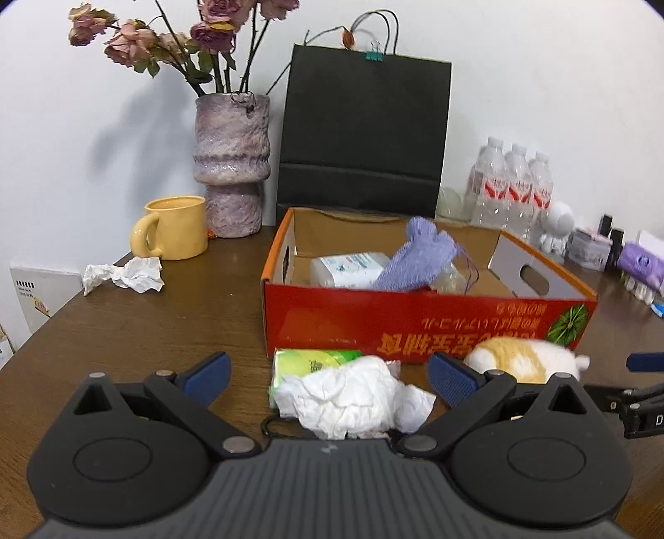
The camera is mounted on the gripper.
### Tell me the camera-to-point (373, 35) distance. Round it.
45 centimetres

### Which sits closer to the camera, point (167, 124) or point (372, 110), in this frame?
point (372, 110)

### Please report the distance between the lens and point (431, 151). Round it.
43 centimetres

